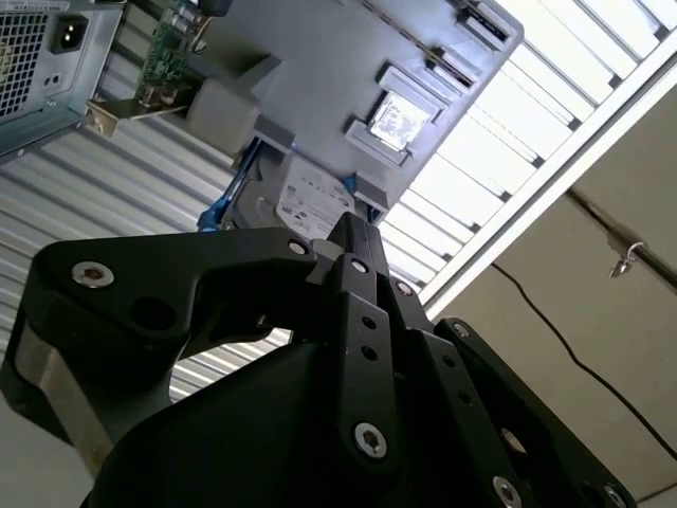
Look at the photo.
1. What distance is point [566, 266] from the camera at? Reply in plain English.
Point [566, 266] is at a depth of 137.0 centimetres.
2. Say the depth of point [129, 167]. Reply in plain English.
Looking through the camera, point [129, 167] is about 36.9 centimetres away.
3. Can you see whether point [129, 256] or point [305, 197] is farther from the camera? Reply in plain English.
Of point [129, 256] and point [305, 197], the one farther from the camera is point [305, 197].
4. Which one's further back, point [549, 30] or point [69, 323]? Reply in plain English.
Ranking point [549, 30] and point [69, 323] by depth, the farther comes out as point [549, 30].
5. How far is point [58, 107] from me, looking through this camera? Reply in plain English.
In this image, the depth of point [58, 107] is roughly 31.8 centimetres.
